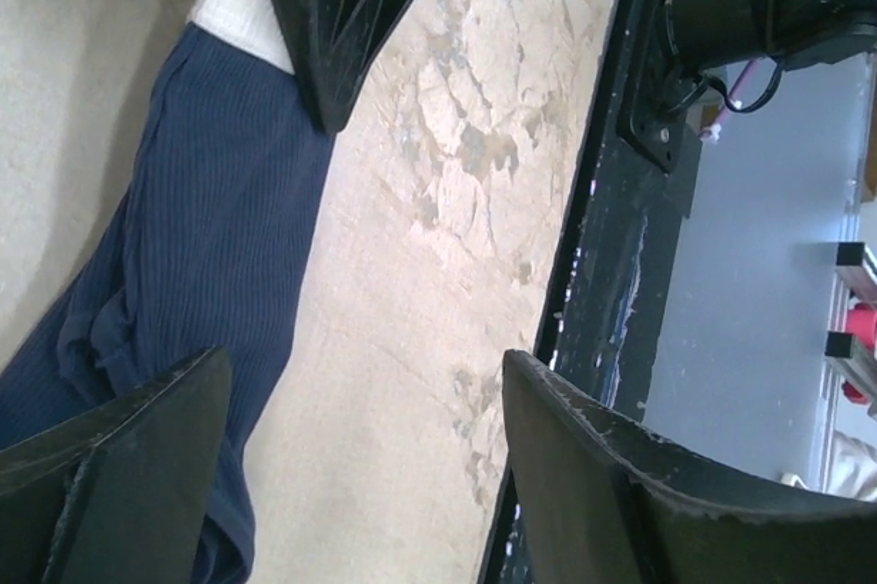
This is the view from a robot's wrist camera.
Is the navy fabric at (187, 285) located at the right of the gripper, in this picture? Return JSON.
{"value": false}

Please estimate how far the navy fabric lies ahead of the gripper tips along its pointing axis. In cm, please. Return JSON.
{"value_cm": 4}

